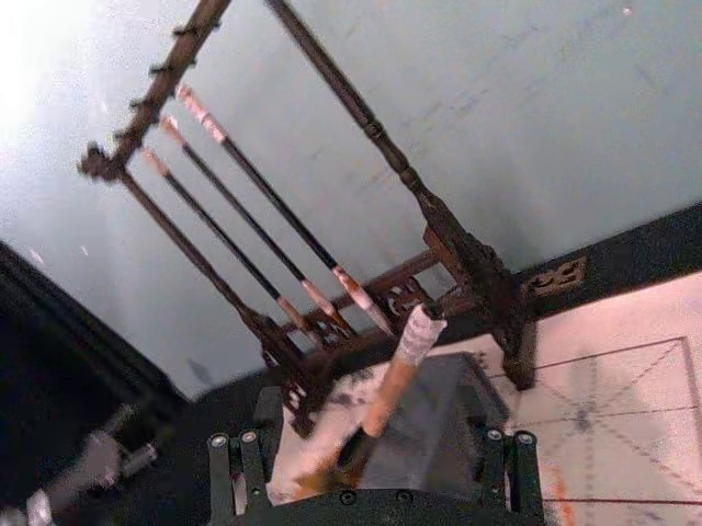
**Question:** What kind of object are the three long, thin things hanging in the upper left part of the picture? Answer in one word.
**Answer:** Brushes

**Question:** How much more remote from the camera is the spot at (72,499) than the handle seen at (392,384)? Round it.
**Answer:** 0.19 m.

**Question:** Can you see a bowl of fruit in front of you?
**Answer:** No, there isn't one.

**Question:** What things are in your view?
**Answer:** I can see a dark carved wooden rack with brushes hanging on it, another brush close to my gripper, a grey block-like object, and a white sheet marked with grid lines.

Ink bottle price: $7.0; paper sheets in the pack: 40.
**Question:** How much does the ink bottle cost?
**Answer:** The ink bottle costs $7.0.

